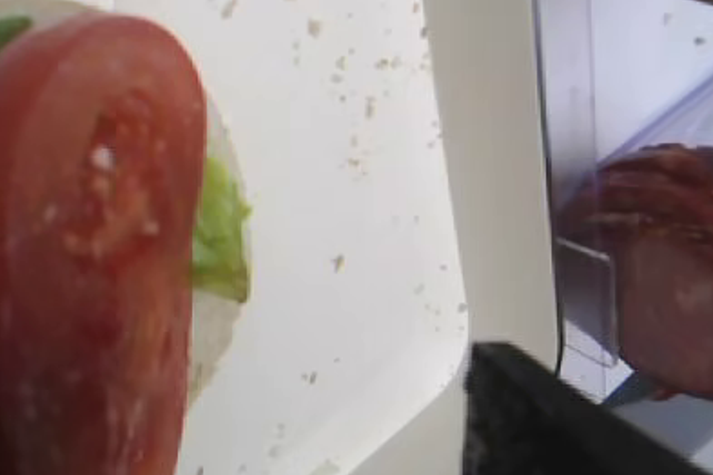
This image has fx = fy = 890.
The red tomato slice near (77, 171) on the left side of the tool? yes
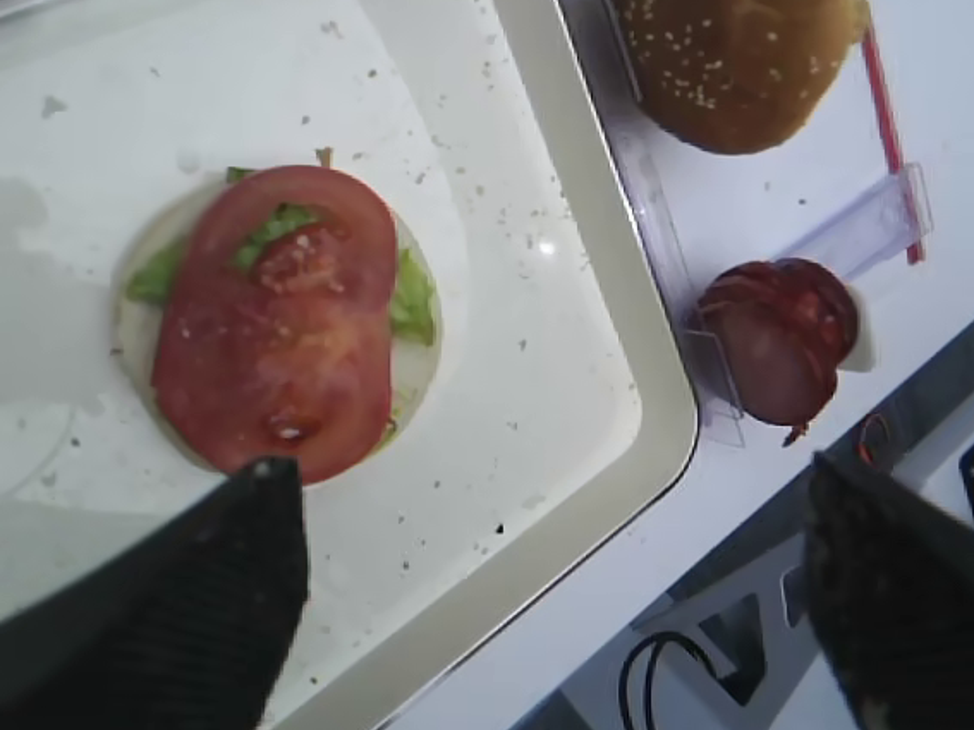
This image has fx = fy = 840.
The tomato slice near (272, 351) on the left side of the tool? yes
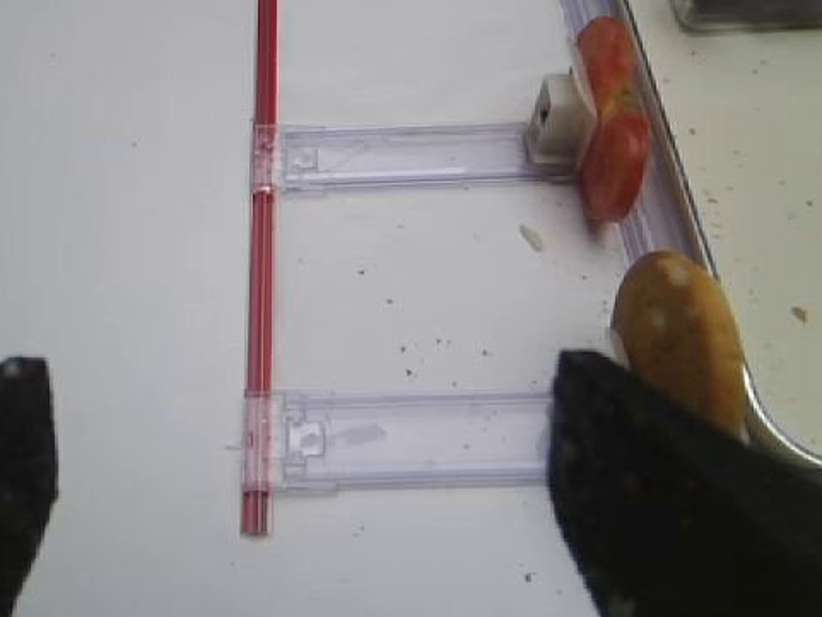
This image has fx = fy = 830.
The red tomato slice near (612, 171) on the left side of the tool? no
